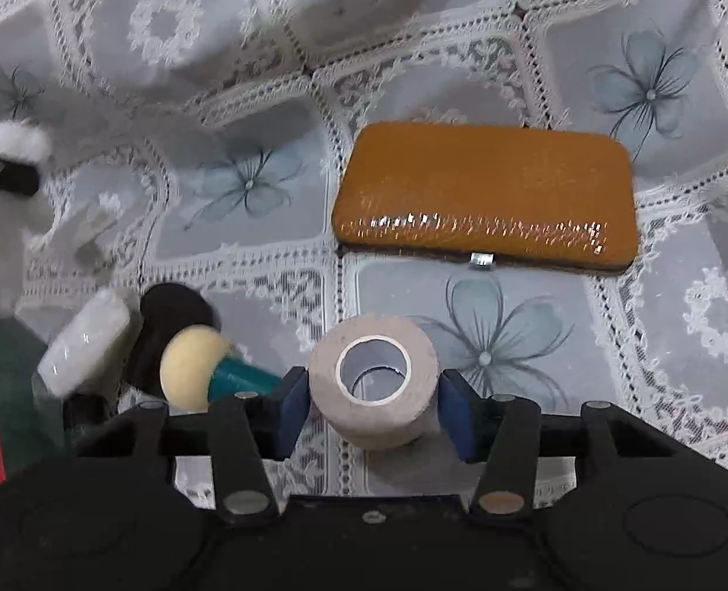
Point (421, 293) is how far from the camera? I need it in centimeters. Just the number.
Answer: 20.2
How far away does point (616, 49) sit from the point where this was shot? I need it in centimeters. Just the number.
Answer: 16.8
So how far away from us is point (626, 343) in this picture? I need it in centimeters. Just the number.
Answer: 16.7
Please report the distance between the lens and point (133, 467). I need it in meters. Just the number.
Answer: 0.067
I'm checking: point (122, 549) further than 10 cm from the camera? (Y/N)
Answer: N
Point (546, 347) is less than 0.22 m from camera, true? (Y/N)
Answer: Y
